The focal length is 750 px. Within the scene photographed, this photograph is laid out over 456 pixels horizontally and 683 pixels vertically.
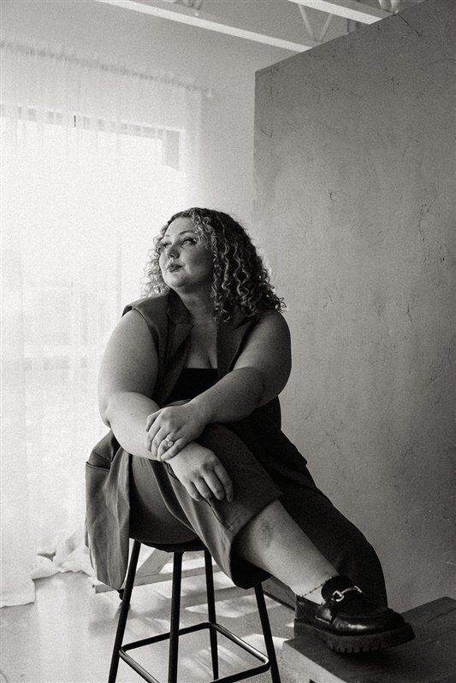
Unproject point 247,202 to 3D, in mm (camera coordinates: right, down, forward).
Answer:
(109, -774, 4160)

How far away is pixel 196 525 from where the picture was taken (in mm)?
1736

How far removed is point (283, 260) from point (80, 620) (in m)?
1.62

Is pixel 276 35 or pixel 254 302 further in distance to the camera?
pixel 276 35

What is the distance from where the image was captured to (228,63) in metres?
4.06

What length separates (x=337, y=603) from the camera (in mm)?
1494

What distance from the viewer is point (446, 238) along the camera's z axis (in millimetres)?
2344

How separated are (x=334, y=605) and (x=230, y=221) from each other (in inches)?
49.4

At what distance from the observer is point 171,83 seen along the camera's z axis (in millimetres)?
3773

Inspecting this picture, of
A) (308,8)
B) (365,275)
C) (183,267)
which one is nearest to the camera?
(183,267)

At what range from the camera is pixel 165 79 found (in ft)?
12.3

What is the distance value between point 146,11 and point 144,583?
248 centimetres

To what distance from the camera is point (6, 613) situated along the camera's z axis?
2.98 m

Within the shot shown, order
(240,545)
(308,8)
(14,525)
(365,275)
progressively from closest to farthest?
(240,545), (365,275), (14,525), (308,8)

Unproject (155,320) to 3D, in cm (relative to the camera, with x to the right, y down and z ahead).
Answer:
(-21, -6, 212)

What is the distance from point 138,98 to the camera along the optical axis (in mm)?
3662

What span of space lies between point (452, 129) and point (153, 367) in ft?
3.88

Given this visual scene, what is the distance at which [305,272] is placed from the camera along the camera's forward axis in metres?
2.89

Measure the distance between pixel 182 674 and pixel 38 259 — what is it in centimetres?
191

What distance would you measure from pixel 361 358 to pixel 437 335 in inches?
13.4

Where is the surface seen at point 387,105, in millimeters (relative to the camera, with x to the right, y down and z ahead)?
(541, -798, 2533)

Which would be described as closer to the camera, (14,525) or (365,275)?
(365,275)

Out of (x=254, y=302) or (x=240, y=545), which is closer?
(x=240, y=545)
